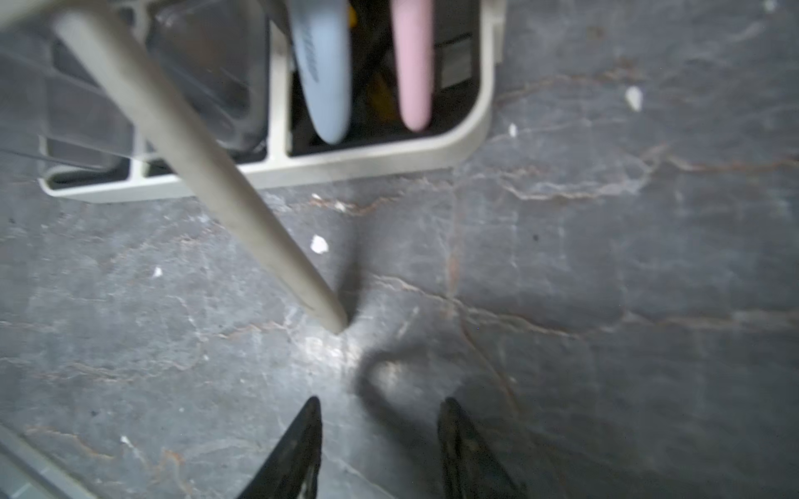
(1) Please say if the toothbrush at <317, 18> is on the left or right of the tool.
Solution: left
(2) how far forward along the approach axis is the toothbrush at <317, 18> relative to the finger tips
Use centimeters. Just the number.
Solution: 1.9
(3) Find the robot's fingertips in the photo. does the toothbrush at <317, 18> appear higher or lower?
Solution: higher
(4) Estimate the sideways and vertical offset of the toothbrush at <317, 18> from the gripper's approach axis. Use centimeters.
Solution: left 1.7, up 10.4
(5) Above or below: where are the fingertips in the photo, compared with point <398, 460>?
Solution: above
